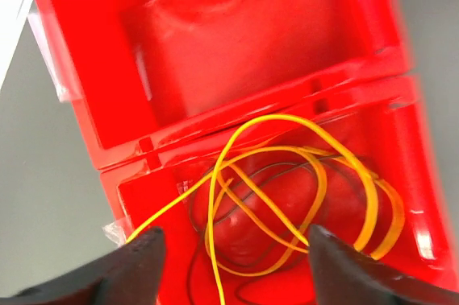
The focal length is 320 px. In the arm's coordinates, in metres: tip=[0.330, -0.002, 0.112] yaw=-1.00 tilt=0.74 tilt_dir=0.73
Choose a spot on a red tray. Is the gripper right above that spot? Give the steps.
Red tray: at (124, 88)
Spot straight below the gripper: (254, 201)
Offset right in the picture ~ -0.082 m
Offset up in the picture ~ 0.079 m
Picture right, in the arm's axes = (cos(yaw), sin(yaw)) = (cos(-1.00), sin(-1.00)) = (0.540, -0.841)
Picture up, in the arm's axes = (-sin(yaw), cos(yaw)) = (0.841, 0.540)
Move = offset right * picture right + offset up * picture up = -0.082 * (0.540, -0.841) + 0.079 * (0.841, 0.540) = (0.022, 0.112) m
Goal = tip + move = (0.330, -0.002) + (0.022, 0.112) = (0.352, 0.110) m
Distance to move = sqrt(0.022**2 + 0.112**2) = 0.114 m
Lined up (within 0.02 m)? 0.114 >= 0.02, so no
